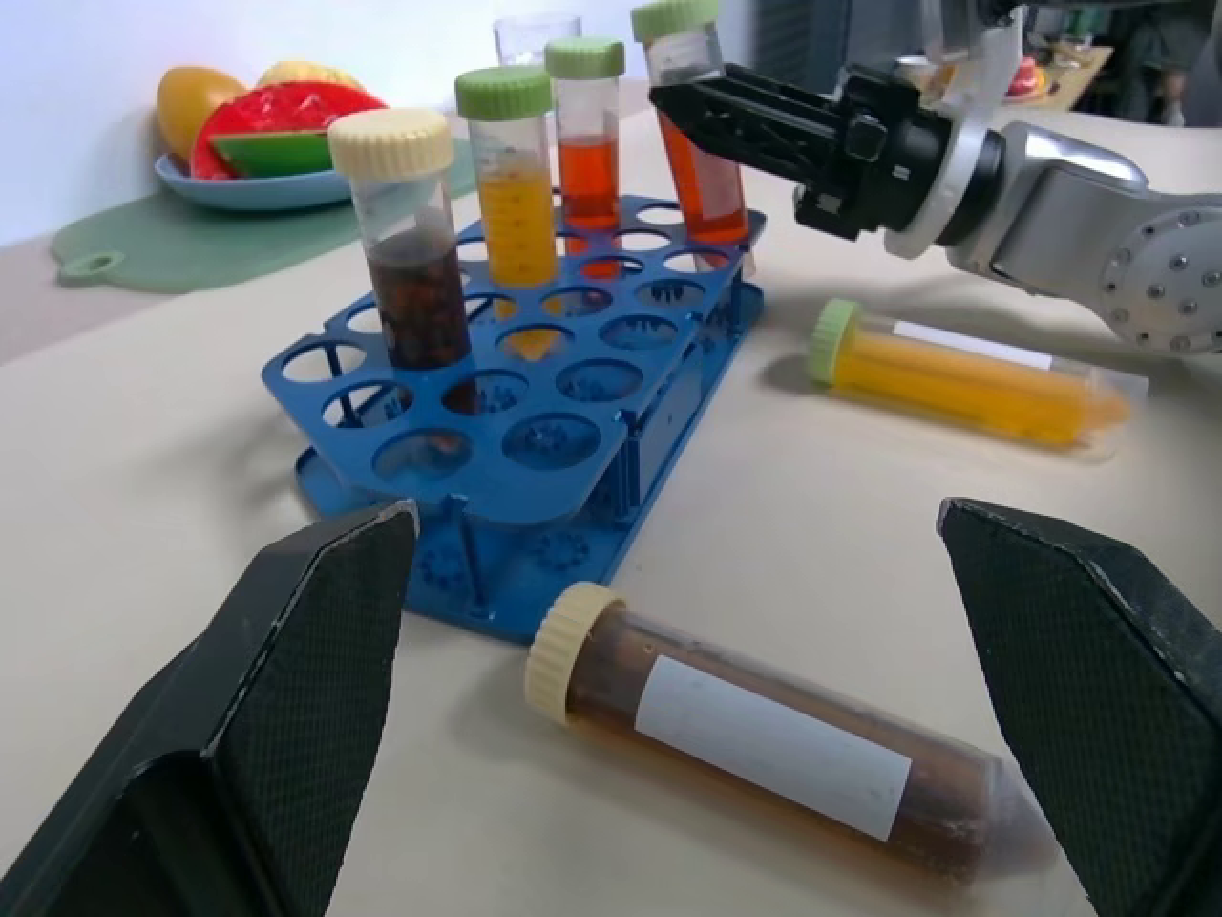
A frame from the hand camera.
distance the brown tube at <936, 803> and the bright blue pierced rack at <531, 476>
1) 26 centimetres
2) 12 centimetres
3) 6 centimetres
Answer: 2)
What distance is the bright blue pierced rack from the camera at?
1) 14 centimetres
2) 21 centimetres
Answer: 2)
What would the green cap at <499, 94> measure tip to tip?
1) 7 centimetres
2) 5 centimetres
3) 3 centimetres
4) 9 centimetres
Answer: 3)
